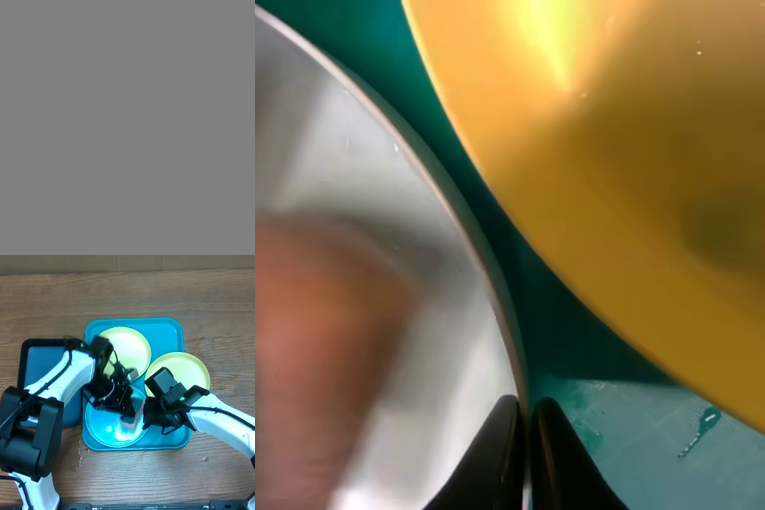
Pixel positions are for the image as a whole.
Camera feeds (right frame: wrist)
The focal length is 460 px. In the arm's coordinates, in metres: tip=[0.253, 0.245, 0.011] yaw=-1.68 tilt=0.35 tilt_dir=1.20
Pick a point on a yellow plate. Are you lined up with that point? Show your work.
Yellow plate: at (742, 184)
Spot straight below the gripper: (547, 379)
Offset right in the picture ≈ 0.035 m
Offset up in the picture ≈ 0.049 m
Picture right, in the arm's axes = (cos(yaw), sin(yaw)) = (cos(-1.68), sin(-1.68)) = (-0.109, -0.994)
Picture up, in the arm's axes = (-sin(yaw), cos(yaw)) = (0.994, -0.109)
Move = offset right × picture right + offset up × picture up = 0.035 × (-0.109, -0.994) + 0.049 × (0.994, -0.109) = (0.045, -0.040) m
New position = tip + move = (0.253, 0.245) + (0.045, -0.040) = (0.298, 0.205) m
Distance to move = √(0.045² + (-0.040)²) = 0.060 m
Lined up (within 0.02 m)? 0.060 ≥ 0.02, so no
